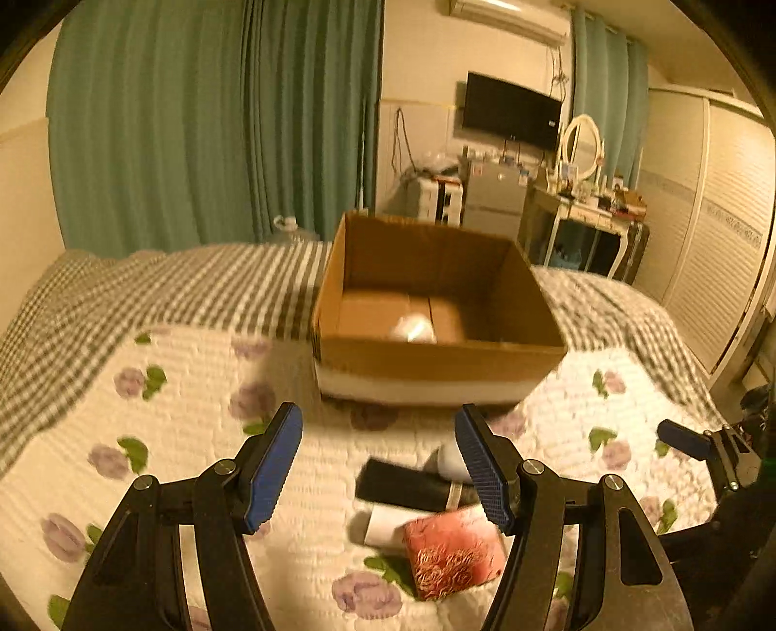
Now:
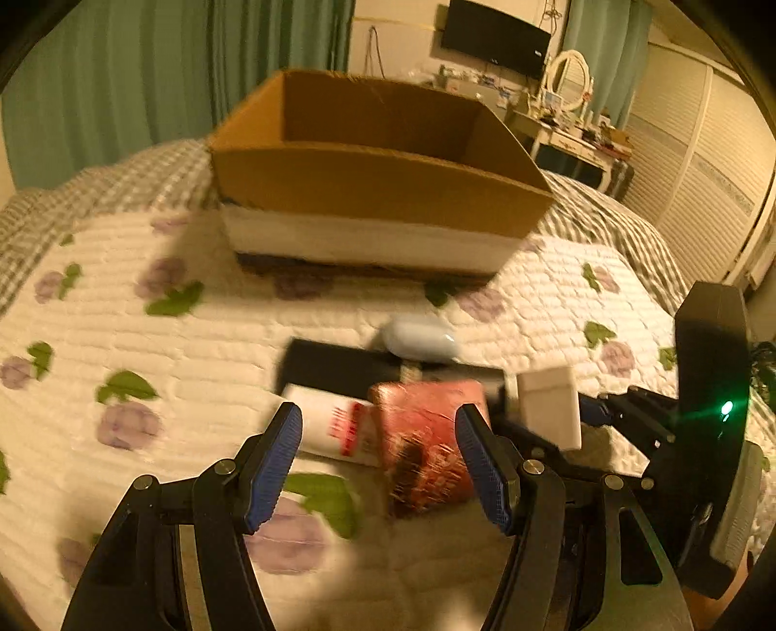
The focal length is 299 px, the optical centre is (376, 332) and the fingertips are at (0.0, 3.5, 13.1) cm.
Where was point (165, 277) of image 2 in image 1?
[256, 402]
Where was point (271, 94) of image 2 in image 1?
[339, 245]
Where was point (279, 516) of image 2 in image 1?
[369, 584]
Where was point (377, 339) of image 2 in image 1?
[431, 463]
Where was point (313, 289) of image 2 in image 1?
[381, 420]
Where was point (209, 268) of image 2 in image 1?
[294, 397]
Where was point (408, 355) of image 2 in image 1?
[454, 477]
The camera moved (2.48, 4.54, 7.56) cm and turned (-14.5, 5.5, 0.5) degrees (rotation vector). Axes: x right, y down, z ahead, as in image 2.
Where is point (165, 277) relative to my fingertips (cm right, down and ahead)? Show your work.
In image 1: (256, 402)
Lens distortion: too large to triangulate
Depth by eye ≈ 19.2 cm
Right of the camera ≈ -16.9 cm
Down from the camera ≈ -4.4 cm
Offset = (right, down, depth) − fingertips = (-16.9, -4.4, 19.2) − (0.0, 3.5, 13.1) = (-16.9, -7.9, 6.1) cm
Between the fingers? no
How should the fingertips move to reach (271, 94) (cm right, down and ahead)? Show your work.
In image 1: (339, 245)
Lens distortion: too large to triangulate
Depth by eye ≈ 18.8 cm
Right of the camera ≈ -9.2 cm
Down from the camera ≈ -21.0 cm
Offset = (right, down, depth) − fingertips = (-9.2, -21.0, 18.8) − (0.0, 3.5, 13.1) = (-9.2, -24.5, 5.7) cm
Between the fingers? no
